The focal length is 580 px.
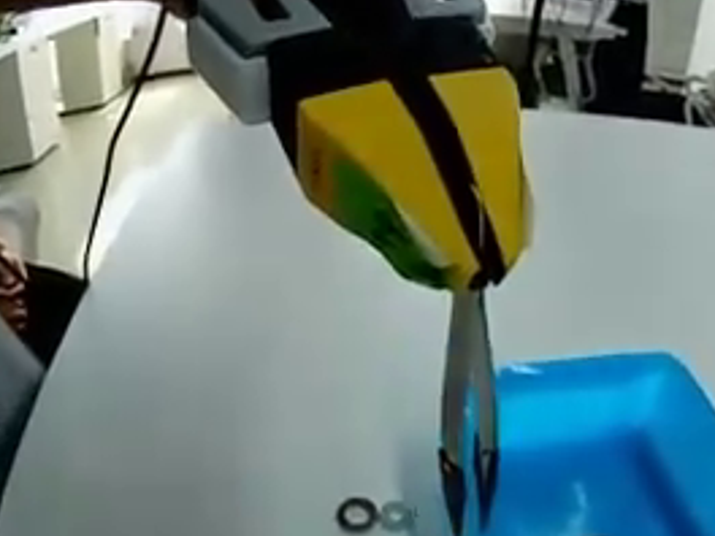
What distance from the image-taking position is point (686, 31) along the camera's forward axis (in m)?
3.611

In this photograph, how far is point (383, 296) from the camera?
39.6 cm

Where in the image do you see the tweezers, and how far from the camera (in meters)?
[459,388], 0.126 meters

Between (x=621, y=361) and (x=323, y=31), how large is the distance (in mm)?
210

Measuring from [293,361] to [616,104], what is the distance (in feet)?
7.652

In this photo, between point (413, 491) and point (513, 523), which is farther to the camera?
point (413, 491)

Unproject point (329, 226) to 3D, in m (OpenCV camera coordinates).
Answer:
(-0.025, -0.036, 0.488)

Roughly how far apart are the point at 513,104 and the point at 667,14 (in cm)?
450.5

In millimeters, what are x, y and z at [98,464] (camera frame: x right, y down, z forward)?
(-146, 97, 276)

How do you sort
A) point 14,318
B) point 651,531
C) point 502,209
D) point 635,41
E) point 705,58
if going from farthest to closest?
point 705,58, point 635,41, point 14,318, point 651,531, point 502,209

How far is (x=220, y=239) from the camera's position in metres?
0.476

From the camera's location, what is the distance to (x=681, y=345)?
33.7 cm

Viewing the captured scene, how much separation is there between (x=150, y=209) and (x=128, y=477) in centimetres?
32.4

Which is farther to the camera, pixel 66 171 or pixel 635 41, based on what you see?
pixel 66 171

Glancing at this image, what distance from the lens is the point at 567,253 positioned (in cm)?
44.3

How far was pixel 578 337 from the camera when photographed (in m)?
0.350

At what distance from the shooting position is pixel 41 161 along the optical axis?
119.94 inches

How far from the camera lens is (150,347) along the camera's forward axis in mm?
359
